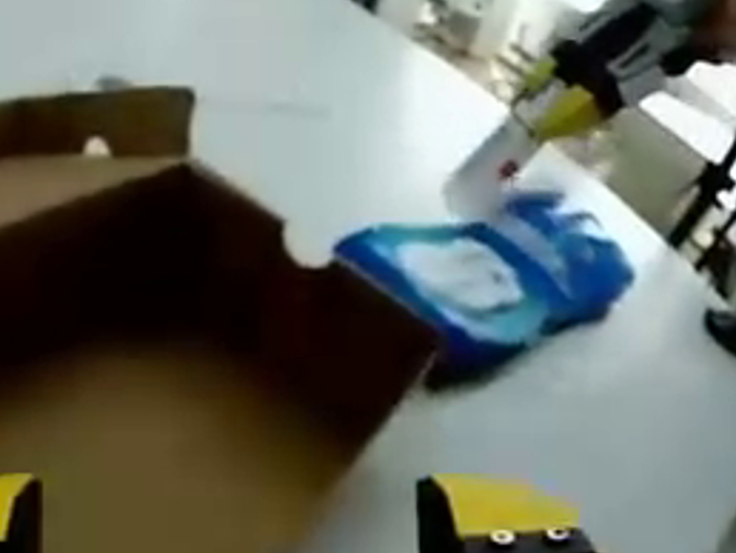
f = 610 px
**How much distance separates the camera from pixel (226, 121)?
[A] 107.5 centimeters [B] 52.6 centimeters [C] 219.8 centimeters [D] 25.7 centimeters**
[B] 52.6 centimeters

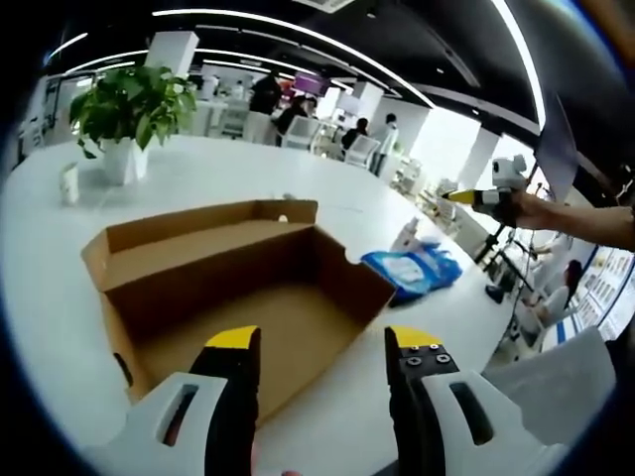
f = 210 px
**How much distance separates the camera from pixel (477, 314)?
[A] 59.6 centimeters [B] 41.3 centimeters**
[B] 41.3 centimeters

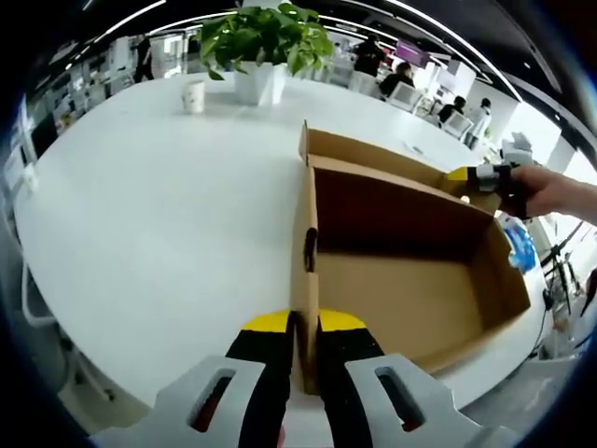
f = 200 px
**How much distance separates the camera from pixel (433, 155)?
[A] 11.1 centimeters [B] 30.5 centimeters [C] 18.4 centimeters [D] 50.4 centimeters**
[D] 50.4 centimeters

